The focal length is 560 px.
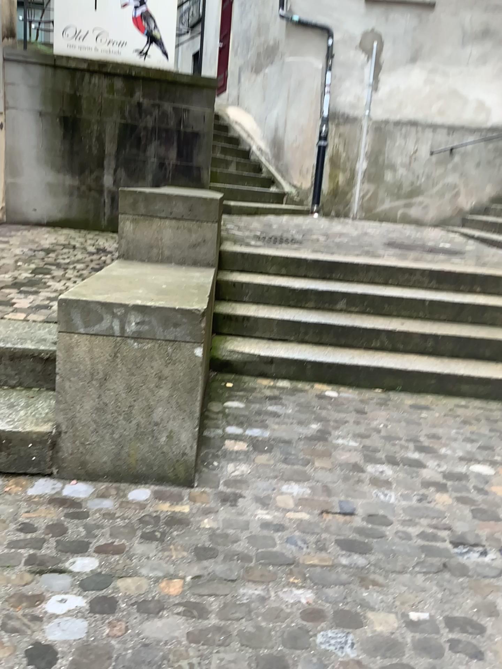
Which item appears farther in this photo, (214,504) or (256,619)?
(214,504)

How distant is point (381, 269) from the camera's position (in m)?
3.92

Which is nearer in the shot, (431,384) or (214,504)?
(214,504)

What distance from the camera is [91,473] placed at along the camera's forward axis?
199cm

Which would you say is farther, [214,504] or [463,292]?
[463,292]

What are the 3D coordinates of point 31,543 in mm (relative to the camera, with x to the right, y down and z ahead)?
(-637, 631, 1619)

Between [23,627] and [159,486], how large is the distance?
2.25 ft

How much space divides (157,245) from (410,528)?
1.72 m

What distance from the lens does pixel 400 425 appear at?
2.63 m

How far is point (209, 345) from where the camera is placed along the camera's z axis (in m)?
3.30

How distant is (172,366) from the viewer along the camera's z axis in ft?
6.25

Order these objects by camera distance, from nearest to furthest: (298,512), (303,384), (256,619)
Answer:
(256,619)
(298,512)
(303,384)

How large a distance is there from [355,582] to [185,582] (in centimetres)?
48

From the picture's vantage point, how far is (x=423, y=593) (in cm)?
155

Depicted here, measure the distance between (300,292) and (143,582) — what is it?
8.05 feet

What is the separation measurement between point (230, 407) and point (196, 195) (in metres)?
1.07

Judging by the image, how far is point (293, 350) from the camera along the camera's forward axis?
330cm

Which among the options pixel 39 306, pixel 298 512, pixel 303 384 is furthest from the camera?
pixel 303 384

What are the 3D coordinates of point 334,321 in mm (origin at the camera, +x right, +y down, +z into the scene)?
(533, -36, 3504)

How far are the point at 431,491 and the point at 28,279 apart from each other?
2.44 meters

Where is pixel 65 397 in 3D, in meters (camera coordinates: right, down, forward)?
(-0.64, 0.24, 1.93)

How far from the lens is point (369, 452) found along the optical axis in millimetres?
2361

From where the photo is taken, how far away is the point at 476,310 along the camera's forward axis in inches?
143
